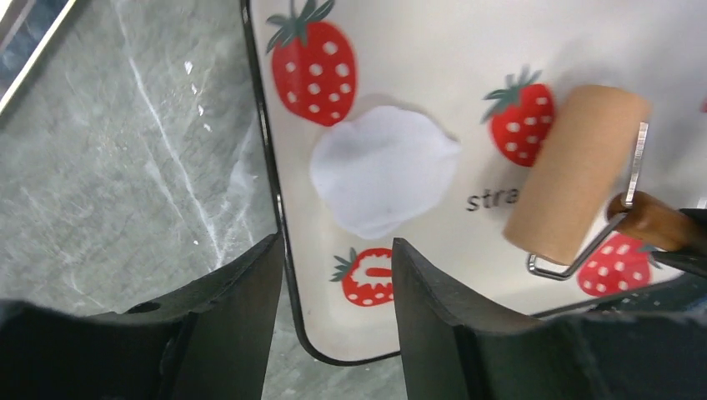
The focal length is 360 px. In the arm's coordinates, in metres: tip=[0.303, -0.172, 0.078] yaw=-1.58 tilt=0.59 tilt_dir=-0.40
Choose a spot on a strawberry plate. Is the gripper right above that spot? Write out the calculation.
Strawberry plate: at (411, 89)
Going straight down, the gripper lands at: (314, 194)
Error right in the image ≈ 0.054 m
Error up in the image ≈ 0.059 m
Image right, in the arm's axes = (cos(yaw), sin(yaw)) = (cos(-1.58), sin(-1.58)) = (-0.009, -1.000)
Image up, in the arm's axes = (-sin(yaw), cos(yaw)) = (1.000, -0.009)
Move = error right × image right + error up × image up = 0.054 × (-0.009, -1.000) + 0.059 × (1.000, -0.009) = (0.059, -0.055) m
Target = tip + move = (0.303, -0.172) + (0.059, -0.055) = (0.362, -0.227) m
Length of the move = √(0.059² + (-0.055)²) = 0.081 m
Lined up (within 0.02 m)? 0.081 ≥ 0.02, so no
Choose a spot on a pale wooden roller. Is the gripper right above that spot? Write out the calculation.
Pale wooden roller: at (590, 141)
Going straight down, the gripper lands at: (314, 194)
Error right in the image ≈ 0.139 m
Error up in the image ≈ 0.035 m
Image right, in the arm's axes = (cos(yaw), sin(yaw)) = (cos(-1.58), sin(-1.58)) = (-0.009, -1.000)
Image up, in the arm's axes = (-sin(yaw), cos(yaw)) = (1.000, -0.009)
Move = error right × image right + error up × image up = 0.139 × (-0.009, -1.000) + 0.035 × (1.000, -0.009) = (0.034, -0.139) m
Target = tip + move = (0.303, -0.172) + (0.034, -0.139) = (0.337, -0.311) m
Length of the move = √(0.034² + (-0.139)²) = 0.143 m
Lined up (within 0.02 m)? 0.143 ≥ 0.02, so no
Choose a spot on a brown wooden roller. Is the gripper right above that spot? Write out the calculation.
Brown wooden roller: at (654, 224)
Going straight down, the gripper lands at: (314, 194)
Error right in the image ≈ 0.198 m
Error up in the image ≈ -0.016 m
Image right, in the arm's axes = (cos(yaw), sin(yaw)) = (cos(-1.58), sin(-1.58)) = (-0.009, -1.000)
Image up, in the arm's axes = (-sin(yaw), cos(yaw)) = (1.000, -0.009)
Move = error right × image right + error up × image up = 0.198 × (-0.009, -1.000) + (-0.016) × (1.000, -0.009) = (-0.018, -0.198) m
Target = tip + move = (0.303, -0.172) + (-0.018, -0.198) = (0.285, -0.370) m
Length of the move = √((-0.018)² + (-0.198)²) = 0.199 m
Lined up (within 0.02 m)? 0.199 ≥ 0.02, so no
